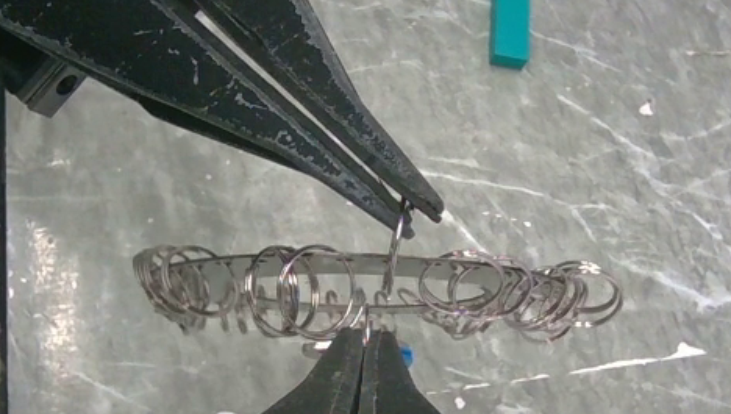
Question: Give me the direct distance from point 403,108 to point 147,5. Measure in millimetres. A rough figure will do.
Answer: ~358 millimetres

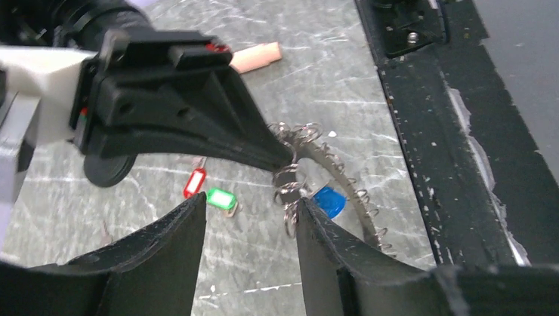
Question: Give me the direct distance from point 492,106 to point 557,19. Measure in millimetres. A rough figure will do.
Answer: ~122 millimetres

